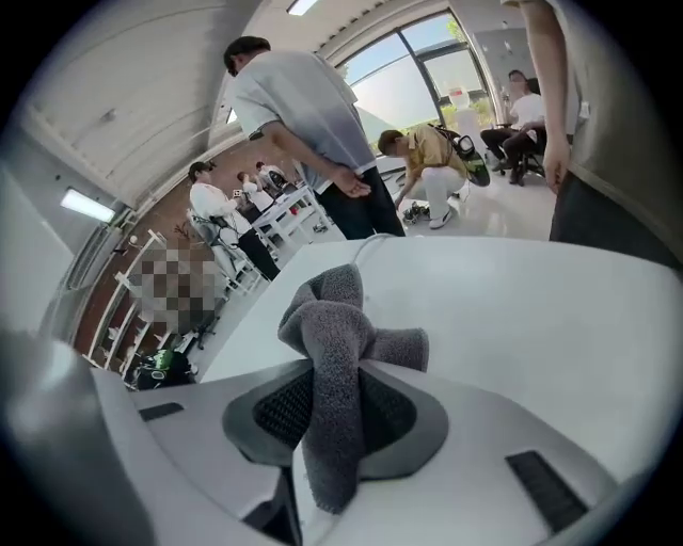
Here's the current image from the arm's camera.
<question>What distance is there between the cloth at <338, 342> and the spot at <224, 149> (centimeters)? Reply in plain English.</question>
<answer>The real-world distance between the cloth at <338, 342> and the spot at <224, 149> is approximately 444.6 cm.</answer>
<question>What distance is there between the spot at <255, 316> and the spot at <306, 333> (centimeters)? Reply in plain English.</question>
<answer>The real-world distance between the spot at <255, 316> and the spot at <306, 333> is approximately 27.5 cm.</answer>
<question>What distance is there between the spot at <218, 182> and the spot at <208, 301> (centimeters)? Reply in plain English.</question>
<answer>The real-world distance between the spot at <218, 182> and the spot at <208, 301> is approximately 248.9 cm.</answer>
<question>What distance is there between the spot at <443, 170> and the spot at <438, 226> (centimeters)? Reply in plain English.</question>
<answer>The real-world distance between the spot at <443, 170> and the spot at <438, 226> is approximately 48.4 cm.</answer>
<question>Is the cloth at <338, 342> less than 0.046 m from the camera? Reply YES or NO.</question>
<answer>NO.</answer>
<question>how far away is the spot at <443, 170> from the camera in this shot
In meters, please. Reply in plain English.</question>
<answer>In camera coordinates, the spot at <443, 170> has a depth of 1.006 m.</answer>
